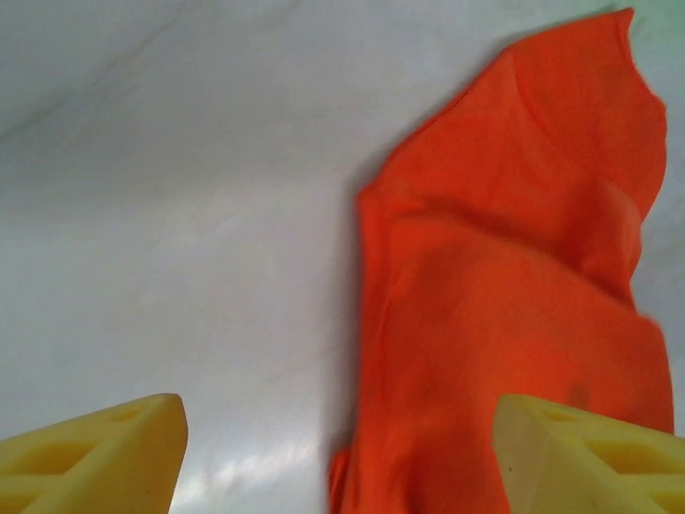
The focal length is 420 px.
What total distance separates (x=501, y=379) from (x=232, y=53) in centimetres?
19.7

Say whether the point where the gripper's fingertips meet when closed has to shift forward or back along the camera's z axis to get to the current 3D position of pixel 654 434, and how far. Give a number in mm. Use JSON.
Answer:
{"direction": "back", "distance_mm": 22}

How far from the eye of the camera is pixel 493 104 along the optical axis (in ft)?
0.83

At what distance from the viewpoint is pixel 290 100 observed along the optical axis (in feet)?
0.68

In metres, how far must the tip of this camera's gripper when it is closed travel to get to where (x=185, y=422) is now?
0.04

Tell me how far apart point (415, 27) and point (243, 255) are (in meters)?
0.16

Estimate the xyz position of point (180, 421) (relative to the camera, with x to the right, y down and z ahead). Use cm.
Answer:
(-3.4, 3.6, 9.2)

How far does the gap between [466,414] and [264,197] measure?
137mm

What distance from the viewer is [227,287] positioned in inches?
7.73

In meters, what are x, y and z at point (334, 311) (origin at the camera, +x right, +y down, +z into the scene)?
(-0.001, 0.027, 0.219)

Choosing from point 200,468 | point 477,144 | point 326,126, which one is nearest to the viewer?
point 200,468

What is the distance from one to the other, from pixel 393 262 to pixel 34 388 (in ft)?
0.53

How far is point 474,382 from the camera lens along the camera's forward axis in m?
0.19

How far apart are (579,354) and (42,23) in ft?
0.95

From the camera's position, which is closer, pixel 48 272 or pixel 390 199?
pixel 48 272

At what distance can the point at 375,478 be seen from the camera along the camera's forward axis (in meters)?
0.20

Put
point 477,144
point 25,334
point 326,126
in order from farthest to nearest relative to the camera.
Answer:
point 477,144 → point 326,126 → point 25,334

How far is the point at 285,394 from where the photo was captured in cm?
20.9

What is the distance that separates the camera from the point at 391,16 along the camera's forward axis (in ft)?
0.76

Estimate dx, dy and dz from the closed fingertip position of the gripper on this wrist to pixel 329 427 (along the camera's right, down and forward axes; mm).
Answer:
(-5, 54, 127)

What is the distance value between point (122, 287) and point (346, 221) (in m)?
0.11

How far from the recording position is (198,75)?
0.19 m

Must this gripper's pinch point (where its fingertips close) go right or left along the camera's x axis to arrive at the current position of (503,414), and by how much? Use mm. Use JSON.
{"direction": "right", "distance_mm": 35}

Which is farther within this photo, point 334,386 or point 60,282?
point 334,386

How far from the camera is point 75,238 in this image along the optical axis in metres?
0.17

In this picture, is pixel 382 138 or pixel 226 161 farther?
pixel 382 138

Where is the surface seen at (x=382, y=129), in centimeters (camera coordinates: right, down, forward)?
(2.5, -7.1, 22.9)
